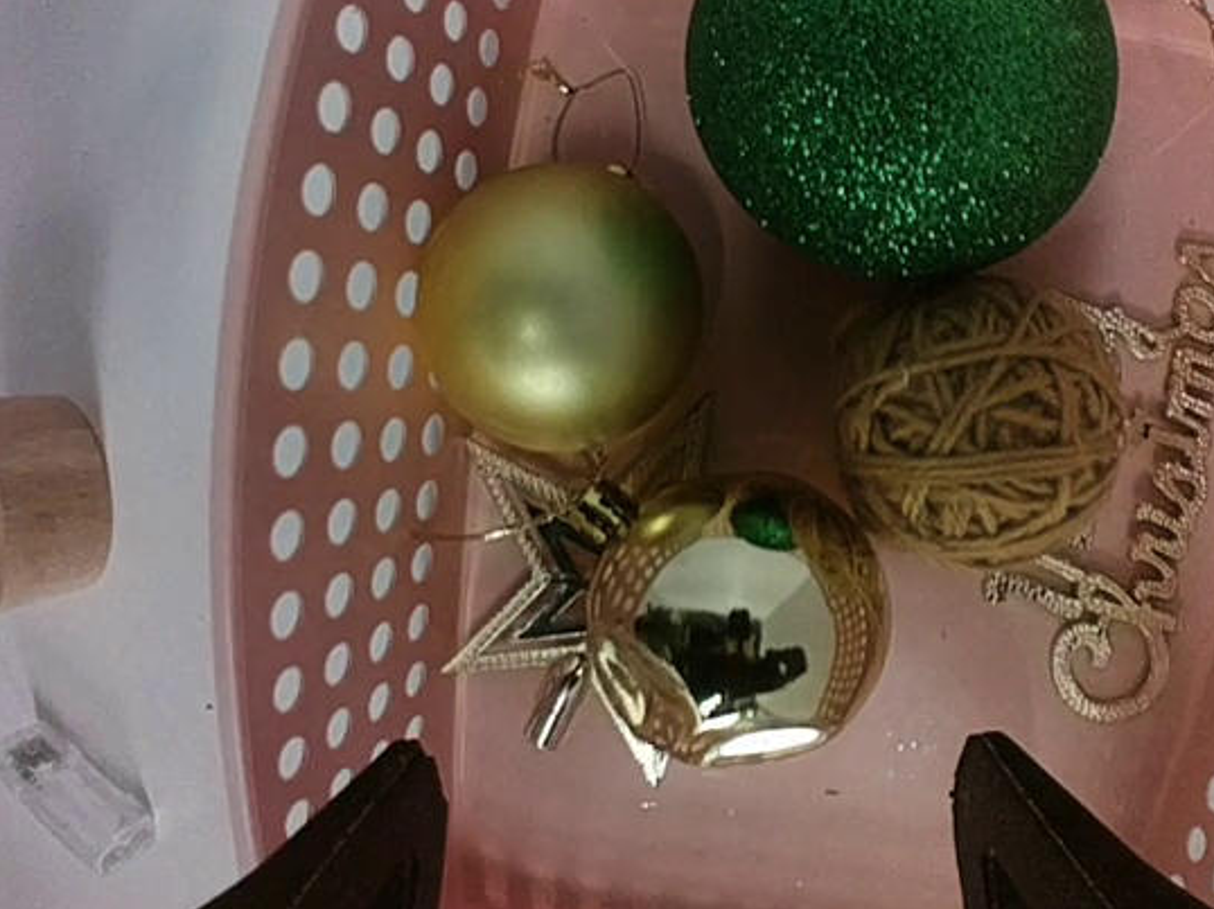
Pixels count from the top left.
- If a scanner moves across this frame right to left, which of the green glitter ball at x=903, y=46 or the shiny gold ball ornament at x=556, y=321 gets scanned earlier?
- the green glitter ball
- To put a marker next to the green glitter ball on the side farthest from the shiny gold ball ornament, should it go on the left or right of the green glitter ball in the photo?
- right
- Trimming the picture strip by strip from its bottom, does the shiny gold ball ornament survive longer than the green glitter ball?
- no
